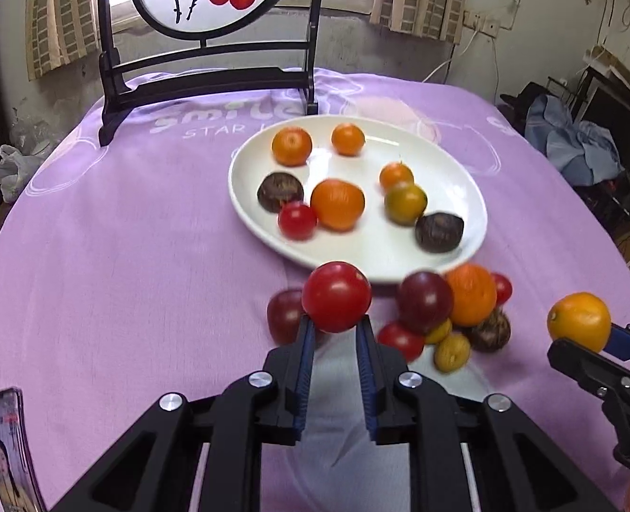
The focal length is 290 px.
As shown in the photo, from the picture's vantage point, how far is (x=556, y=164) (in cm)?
71.8

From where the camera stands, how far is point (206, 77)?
1.261 feet

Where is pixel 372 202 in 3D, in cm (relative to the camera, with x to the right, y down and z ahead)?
(5.7, -5.4, 28.3)

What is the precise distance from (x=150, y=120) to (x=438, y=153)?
43.8 cm

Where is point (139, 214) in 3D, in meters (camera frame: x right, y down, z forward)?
(-0.179, -0.041, 0.256)

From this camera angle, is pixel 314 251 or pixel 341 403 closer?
pixel 341 403

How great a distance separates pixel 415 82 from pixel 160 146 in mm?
522

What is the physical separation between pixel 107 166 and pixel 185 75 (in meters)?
0.199

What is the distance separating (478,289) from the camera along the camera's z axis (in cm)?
17.4

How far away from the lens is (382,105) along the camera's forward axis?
0.426 meters

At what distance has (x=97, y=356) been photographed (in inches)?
6.54

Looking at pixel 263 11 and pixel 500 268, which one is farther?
pixel 263 11

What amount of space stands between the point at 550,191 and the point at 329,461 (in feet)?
1.539

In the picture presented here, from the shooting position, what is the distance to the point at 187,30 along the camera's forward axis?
31.7cm

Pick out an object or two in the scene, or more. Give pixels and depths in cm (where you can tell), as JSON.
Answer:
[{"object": "white plate", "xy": [433, 149], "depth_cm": 32.1}, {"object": "phone", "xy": [8, 452]}, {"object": "red tomato", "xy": [336, 295], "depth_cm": 10.9}]

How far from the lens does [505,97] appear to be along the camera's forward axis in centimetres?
95.2

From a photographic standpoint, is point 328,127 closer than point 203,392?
No

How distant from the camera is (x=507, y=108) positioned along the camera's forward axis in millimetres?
990
